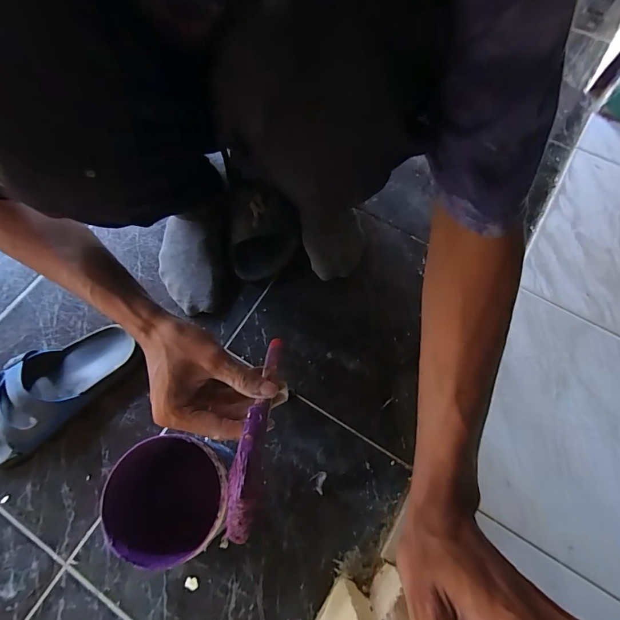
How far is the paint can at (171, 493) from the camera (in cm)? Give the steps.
Opposite edges: (165, 434), (165, 569)
Actual size across the view: about 14.2 cm
Size in pixels = 569 - 434 = 135 px
Focal length: about 380 px
Distance from the camera = focal length * actual size / size in pixels = 380 * 14.2 / 135 = 40.0 cm
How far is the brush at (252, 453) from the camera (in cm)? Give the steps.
Opposite edges: (270, 342), (237, 544)
Actual size across the view: about 16.6 cm
Size in pixels = sqrt((270 - 237)^2 + (544 - 342)^2) = 205 px
Distance from the camera = focal length * actual size / size in pixels = 380 * 16.6 / 205 = 30.8 cm
